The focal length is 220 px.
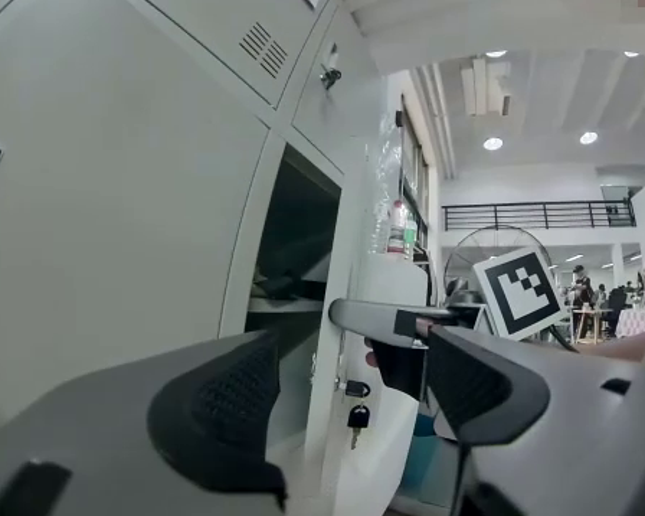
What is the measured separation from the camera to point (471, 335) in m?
0.072

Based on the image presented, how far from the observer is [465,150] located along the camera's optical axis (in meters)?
4.728

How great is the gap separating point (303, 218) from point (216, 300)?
1.293 feet

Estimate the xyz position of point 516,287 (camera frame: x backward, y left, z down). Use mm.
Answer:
(-127, -141, 28)

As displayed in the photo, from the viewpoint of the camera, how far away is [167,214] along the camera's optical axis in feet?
0.545

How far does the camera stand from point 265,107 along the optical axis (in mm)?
231

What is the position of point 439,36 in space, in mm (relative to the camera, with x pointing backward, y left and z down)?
(-771, -672, -1299)

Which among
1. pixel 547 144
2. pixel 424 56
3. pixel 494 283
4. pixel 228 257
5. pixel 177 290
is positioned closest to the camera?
pixel 494 283

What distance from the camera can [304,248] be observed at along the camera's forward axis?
0.585m

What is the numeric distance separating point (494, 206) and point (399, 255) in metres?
6.405

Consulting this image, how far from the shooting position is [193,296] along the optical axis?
0.192 m

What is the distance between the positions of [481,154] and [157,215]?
22.832 feet

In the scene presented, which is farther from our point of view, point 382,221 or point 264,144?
point 382,221

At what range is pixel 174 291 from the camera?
0.178 m

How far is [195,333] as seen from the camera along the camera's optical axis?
19.4 centimetres

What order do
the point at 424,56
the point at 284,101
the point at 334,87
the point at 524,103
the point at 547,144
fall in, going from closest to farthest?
the point at 284,101, the point at 334,87, the point at 424,56, the point at 524,103, the point at 547,144

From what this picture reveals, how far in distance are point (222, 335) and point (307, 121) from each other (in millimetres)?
307

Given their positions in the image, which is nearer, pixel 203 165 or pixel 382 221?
pixel 203 165

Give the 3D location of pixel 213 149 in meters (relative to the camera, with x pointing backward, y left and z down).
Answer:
(-0.190, 0.111, -0.103)

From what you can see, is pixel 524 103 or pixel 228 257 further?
pixel 524 103

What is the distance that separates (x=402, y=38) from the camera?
0.906m

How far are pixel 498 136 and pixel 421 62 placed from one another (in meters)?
4.995

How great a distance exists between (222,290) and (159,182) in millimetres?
116
